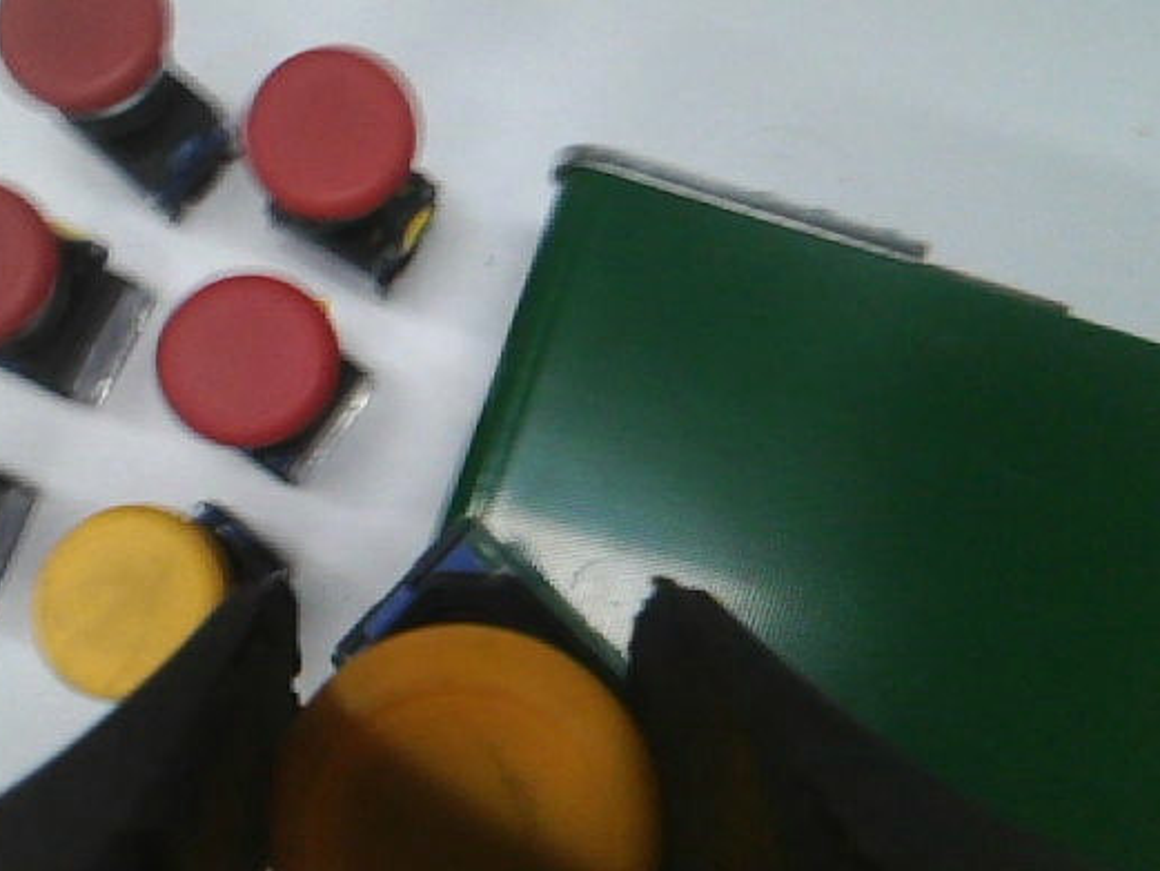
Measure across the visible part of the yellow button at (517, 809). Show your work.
Physical span ≈ 3.7 cm
Opposite edges: (277, 809), (655, 809)
Span in pixels = 655 - 277 = 378 px
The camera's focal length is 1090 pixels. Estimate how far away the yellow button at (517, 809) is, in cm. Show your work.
Distance = focal length × physical span / span in pixels = 1090 × 3.7 / 378 = 10.7 cm
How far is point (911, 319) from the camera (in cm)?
23.3
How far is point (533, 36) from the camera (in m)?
0.318
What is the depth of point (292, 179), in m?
0.233
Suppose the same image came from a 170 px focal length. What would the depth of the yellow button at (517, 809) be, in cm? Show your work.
Distance = focal length × physical span / span in pixels = 170 × 3.7 / 378 = 1.7 cm
